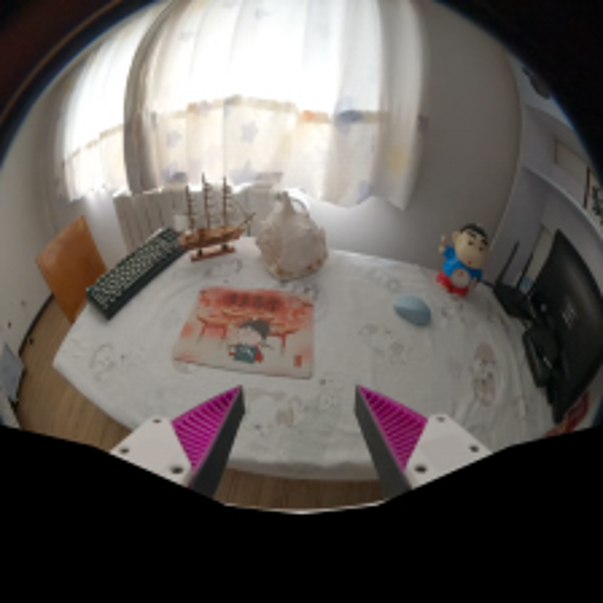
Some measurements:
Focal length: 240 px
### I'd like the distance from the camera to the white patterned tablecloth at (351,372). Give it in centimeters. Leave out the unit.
40.7

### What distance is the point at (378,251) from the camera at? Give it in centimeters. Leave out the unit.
94.5

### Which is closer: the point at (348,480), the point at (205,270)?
point at (348,480)

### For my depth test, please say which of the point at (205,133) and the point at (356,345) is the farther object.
point at (205,133)

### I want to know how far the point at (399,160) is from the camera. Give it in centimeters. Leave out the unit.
61.6

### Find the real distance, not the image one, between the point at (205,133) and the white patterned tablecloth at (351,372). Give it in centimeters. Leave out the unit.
85.8

